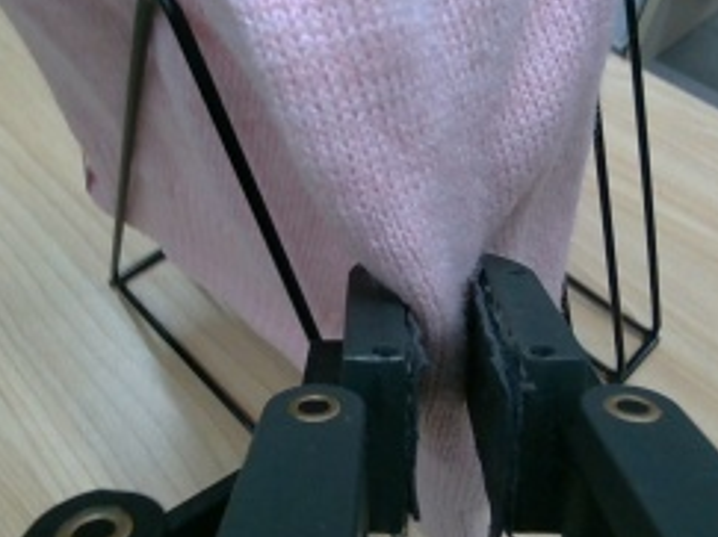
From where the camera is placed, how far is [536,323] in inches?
3.30

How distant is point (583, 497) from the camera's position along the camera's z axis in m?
0.07

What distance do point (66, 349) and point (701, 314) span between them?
28.5 cm

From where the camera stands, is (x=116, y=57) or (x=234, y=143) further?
(x=116, y=57)

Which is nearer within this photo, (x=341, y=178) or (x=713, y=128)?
(x=341, y=178)

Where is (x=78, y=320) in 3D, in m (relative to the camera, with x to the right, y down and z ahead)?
(-0.121, 0.022, 0.281)

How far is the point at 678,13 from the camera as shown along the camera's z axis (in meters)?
1.44

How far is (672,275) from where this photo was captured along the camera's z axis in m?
0.31

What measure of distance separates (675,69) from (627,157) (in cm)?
131.5

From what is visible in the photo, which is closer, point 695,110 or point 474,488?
point 474,488

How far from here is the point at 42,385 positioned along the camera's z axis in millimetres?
262

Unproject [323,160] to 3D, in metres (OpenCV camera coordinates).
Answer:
(-0.005, -0.015, 0.087)

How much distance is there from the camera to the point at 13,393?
0.26 m

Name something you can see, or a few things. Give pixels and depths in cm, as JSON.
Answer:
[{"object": "pink beanie", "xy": [376, 89], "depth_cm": 8.4}]

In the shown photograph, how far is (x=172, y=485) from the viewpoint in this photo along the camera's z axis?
0.781 feet

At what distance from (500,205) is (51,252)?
0.26 meters

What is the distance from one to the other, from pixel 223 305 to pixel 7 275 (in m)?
0.10

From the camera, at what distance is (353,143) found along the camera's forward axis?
0.09 metres
